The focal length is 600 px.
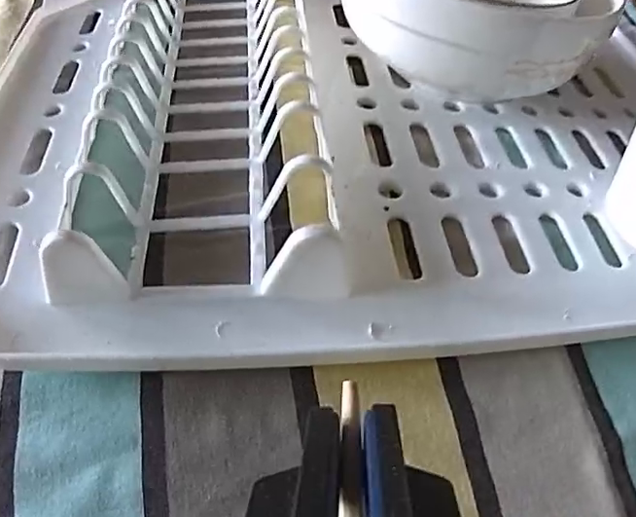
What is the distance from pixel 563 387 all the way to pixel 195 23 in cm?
28.4

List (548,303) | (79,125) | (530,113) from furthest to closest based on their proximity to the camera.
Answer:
1. (530,113)
2. (79,125)
3. (548,303)

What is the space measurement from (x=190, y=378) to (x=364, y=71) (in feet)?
0.66

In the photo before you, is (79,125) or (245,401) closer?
(245,401)

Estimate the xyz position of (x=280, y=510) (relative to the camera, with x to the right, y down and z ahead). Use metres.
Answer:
(-0.006, 0.039, 0.088)

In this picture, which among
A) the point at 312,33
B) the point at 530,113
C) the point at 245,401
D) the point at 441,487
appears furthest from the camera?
the point at 312,33

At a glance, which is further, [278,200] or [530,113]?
[530,113]

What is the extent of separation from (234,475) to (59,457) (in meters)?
0.06

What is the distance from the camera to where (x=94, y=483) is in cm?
16.9

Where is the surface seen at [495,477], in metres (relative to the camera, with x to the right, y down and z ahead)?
(0.057, 0.071, 0.180)

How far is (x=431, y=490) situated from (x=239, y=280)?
137mm

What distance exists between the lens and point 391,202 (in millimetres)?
249

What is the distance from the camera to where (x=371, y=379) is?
201 millimetres

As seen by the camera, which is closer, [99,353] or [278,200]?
[99,353]

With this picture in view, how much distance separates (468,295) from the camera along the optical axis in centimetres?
21.6

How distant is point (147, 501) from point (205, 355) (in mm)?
50

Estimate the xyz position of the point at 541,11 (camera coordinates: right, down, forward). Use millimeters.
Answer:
(97, -109, 234)

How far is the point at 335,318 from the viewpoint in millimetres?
203

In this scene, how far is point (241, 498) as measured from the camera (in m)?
0.17

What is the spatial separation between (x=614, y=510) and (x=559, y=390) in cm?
4.9

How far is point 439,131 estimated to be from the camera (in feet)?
0.94

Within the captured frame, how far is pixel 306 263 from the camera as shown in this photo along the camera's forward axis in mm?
197

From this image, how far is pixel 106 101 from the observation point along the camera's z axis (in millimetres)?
243
